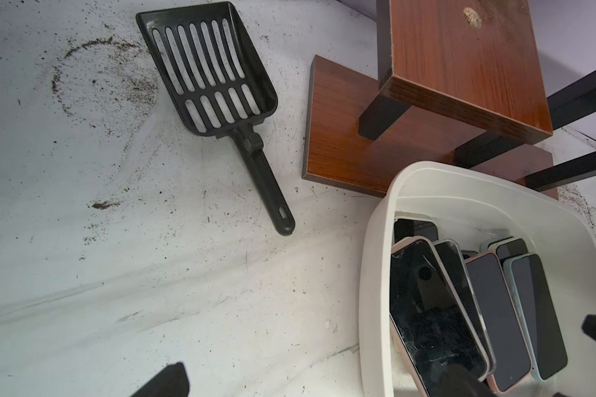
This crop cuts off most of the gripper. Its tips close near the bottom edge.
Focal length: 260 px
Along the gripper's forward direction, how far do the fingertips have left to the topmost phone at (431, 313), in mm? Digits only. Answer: 167
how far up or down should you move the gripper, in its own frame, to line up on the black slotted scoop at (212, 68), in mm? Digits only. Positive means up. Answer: 106
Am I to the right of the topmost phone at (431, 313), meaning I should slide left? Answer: nope
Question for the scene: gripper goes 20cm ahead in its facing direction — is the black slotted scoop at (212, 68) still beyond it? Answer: yep
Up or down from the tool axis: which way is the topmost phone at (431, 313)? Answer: down
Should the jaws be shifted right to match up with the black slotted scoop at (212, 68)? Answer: nope
